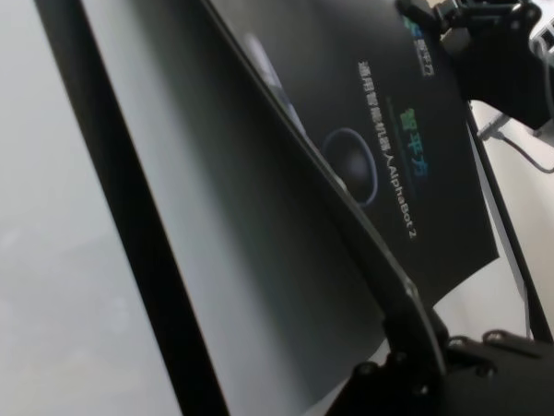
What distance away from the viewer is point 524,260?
1.234 m

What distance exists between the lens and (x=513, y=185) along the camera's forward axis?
129.9cm

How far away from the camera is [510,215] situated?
127.5 centimetres

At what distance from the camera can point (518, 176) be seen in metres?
1.310

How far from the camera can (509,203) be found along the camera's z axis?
1.282m

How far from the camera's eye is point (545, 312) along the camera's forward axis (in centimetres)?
121.2

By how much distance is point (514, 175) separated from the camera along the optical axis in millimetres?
1308

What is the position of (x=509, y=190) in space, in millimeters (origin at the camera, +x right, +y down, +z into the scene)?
(539, -40, 1292)

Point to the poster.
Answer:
(386, 129)

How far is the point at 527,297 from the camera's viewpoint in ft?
3.955
